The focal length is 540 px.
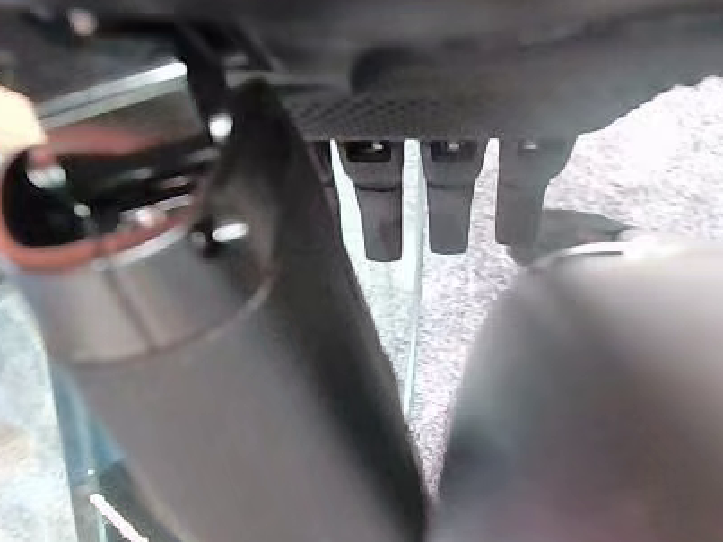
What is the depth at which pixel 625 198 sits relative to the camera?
0.591m

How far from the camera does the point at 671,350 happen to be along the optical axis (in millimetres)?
98

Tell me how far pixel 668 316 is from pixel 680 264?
0.024 metres

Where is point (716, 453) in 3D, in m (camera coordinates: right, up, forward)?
(0.056, -0.029, 0.080)

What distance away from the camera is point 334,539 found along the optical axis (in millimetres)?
82

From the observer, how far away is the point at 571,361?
9.8cm

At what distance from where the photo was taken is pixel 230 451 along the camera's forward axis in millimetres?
70

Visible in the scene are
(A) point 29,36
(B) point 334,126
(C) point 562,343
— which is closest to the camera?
(A) point 29,36

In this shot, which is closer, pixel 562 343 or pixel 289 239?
pixel 289 239

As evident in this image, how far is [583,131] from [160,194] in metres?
0.057

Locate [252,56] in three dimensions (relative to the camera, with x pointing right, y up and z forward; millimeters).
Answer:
(-12, 24, 63)

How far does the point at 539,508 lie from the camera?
0.080 meters

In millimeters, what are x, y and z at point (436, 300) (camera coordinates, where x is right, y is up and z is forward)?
(89, -35, 629)

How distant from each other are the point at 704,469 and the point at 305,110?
0.079 meters

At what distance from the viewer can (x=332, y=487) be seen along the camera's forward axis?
77mm

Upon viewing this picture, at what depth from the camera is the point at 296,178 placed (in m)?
0.069

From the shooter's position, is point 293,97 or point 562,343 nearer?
point 293,97

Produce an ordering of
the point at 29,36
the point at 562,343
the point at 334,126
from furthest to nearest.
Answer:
the point at 562,343 → the point at 334,126 → the point at 29,36

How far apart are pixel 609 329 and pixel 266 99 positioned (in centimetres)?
7.6

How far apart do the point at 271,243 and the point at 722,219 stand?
640 millimetres

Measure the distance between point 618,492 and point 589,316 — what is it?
3.7 cm

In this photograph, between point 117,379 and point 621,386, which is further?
point 621,386

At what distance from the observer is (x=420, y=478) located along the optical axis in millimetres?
95
